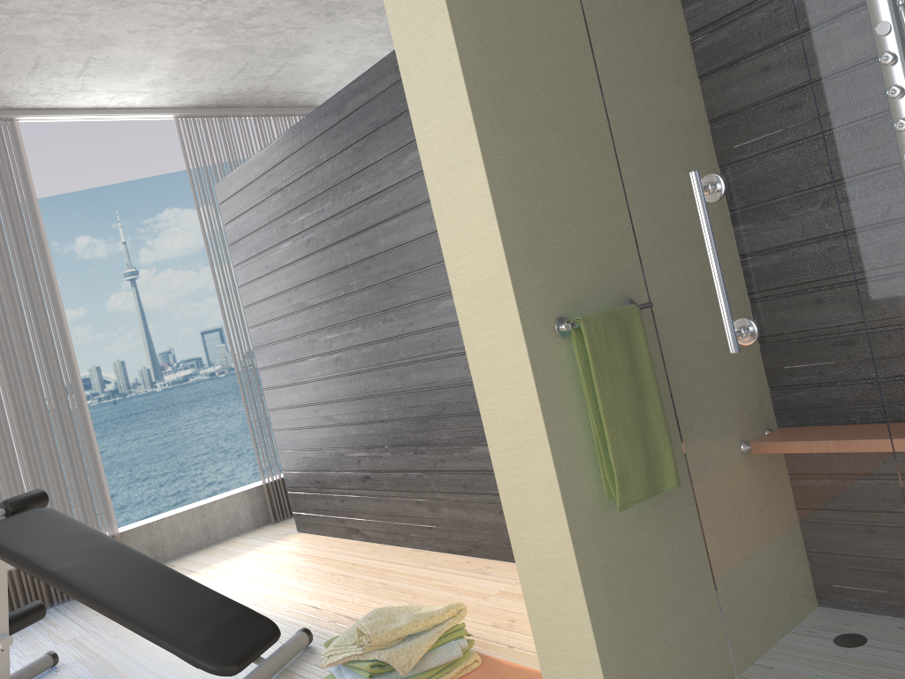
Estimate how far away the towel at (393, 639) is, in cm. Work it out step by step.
Endpoints: (321, 665), (465, 607)
True size ≈ 47.2 cm
Apparent size = √((465 − 321)² + (665 − 607)²) = 155 px
Focal length ≈ 780 px
Depth = focal length × true size / apparent size = 780 × 47.2 / 155 = 237.5 cm
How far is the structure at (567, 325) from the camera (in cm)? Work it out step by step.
Endpoints: (555, 331), (649, 300)
True size ≈ 22.2 cm
Apparent size = √((649 − 555)² + (331 − 300)²) = 99 px
Depth = focal length × true size / apparent size = 780 × 22.2 / 99 = 174.9 cm
